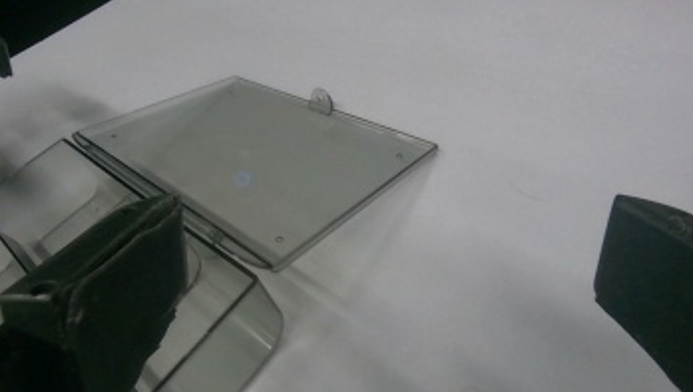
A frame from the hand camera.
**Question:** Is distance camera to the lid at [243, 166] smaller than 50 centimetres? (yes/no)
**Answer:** yes

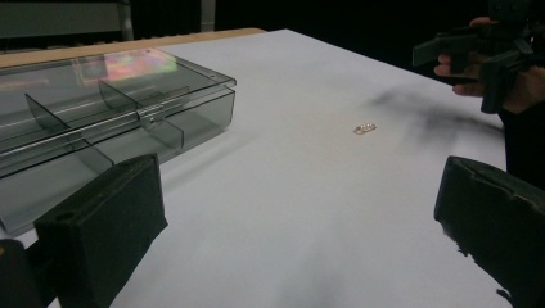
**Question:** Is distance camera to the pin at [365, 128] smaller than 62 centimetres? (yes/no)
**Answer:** yes

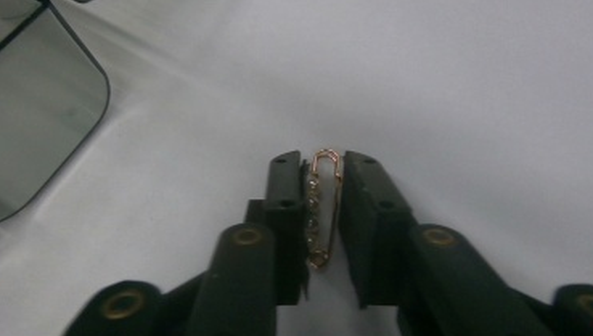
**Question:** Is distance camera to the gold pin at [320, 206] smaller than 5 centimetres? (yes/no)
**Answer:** no

